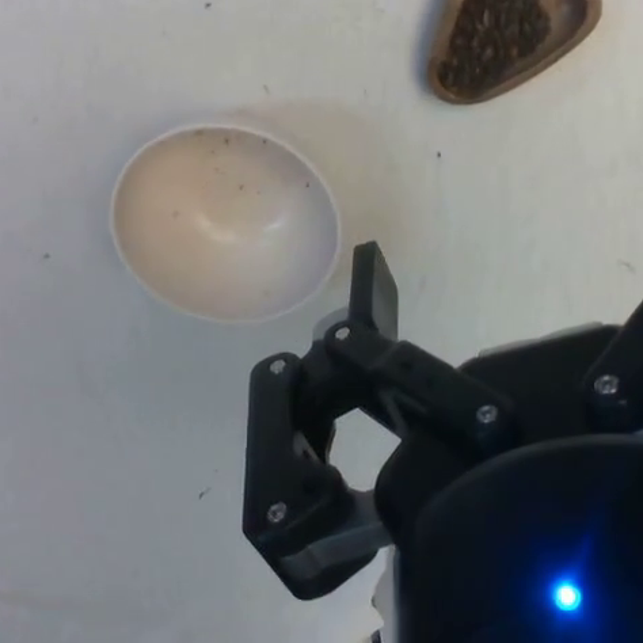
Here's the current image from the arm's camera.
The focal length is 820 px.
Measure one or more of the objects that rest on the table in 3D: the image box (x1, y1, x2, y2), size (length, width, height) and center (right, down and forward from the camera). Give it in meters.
- white bowl: [111, 123, 340, 323], [0.114, 0.095, 0.052], [-0.051, -0.057, 0.474] m

